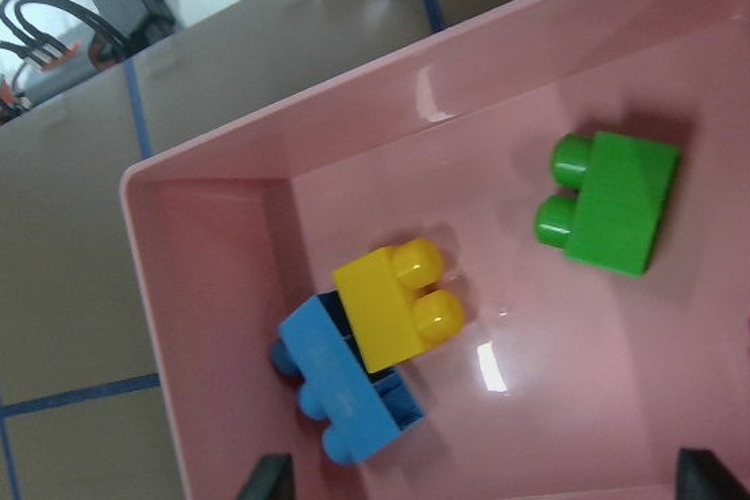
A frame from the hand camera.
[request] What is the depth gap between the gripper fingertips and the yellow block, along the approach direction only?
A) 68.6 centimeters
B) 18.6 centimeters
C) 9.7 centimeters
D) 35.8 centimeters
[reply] B)
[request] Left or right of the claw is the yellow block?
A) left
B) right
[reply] A)
